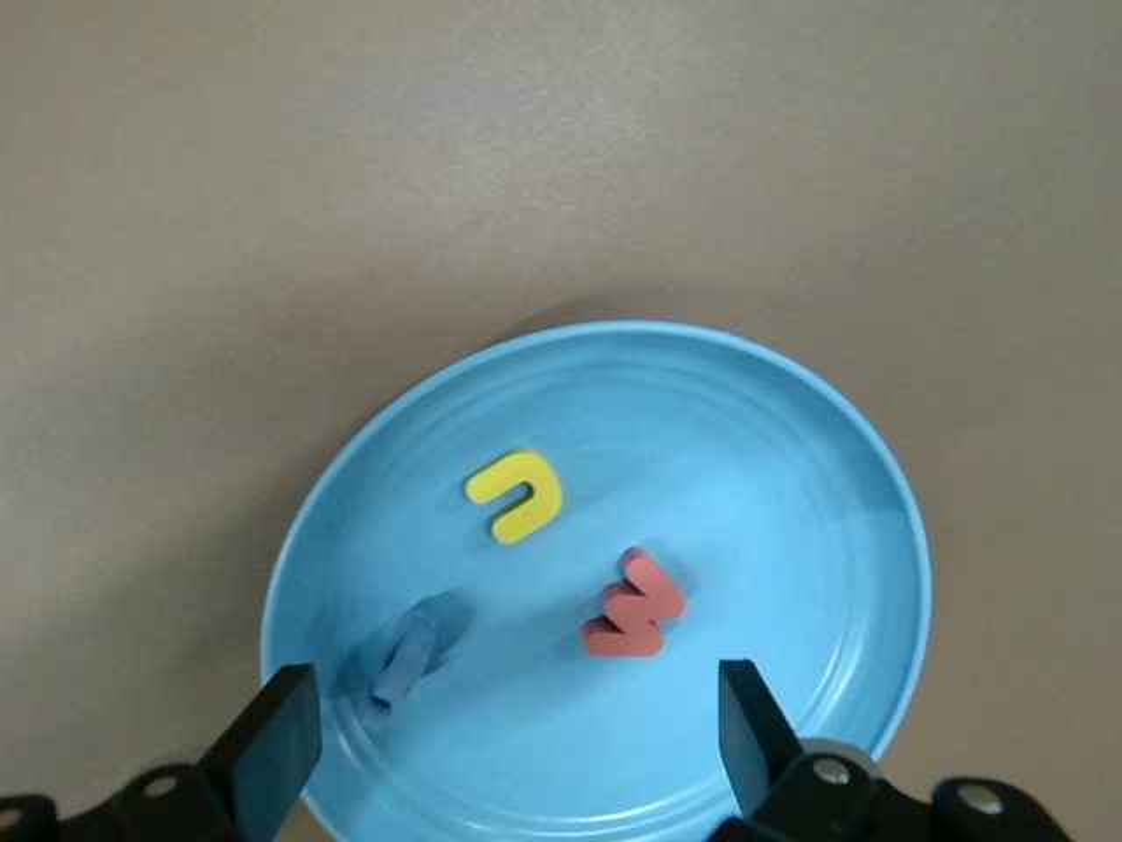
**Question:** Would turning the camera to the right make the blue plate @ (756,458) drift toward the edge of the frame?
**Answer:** no

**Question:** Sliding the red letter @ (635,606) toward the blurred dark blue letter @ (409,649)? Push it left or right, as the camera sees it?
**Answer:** left

